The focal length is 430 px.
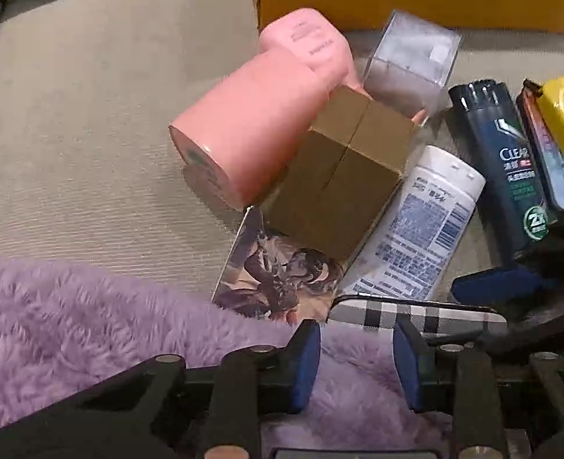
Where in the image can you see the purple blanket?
[35,328]

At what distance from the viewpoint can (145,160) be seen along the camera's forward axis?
0.252 metres

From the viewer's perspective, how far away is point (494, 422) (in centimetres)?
6.3

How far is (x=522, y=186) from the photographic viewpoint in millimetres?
215

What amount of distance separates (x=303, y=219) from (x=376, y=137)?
0.049 metres

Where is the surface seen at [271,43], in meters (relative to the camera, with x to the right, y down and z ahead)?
(-0.009, -0.104, 0.229)

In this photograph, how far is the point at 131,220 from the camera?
0.241m

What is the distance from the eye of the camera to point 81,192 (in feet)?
0.809

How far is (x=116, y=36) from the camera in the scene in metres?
0.288

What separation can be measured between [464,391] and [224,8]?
1.003ft

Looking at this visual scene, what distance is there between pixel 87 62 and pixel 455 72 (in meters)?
0.268

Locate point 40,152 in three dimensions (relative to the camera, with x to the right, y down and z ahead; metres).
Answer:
(-0.166, -0.050, 0.256)

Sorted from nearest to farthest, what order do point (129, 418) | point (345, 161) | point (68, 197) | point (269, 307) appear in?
1. point (129, 418)
2. point (345, 161)
3. point (269, 307)
4. point (68, 197)

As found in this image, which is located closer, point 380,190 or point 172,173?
point 380,190

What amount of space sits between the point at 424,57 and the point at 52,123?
0.245 metres

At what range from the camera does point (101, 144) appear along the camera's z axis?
0.842 feet

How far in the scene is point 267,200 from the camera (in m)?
0.232

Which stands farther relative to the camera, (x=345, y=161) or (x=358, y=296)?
(x=358, y=296)

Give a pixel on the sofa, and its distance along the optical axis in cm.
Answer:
(64,85), 27.4 cm
